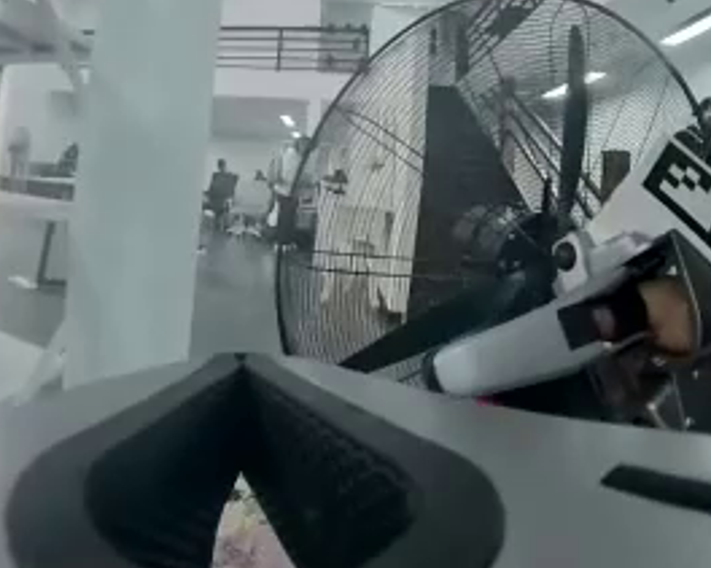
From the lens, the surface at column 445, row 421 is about 3.5 inches away.
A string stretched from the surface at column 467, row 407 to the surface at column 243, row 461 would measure 2.5 inches.
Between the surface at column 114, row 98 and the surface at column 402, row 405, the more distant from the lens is the surface at column 114, row 98.
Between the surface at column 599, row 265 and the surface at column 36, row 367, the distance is 43.3 inches.
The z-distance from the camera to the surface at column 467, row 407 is 3.8 inches.
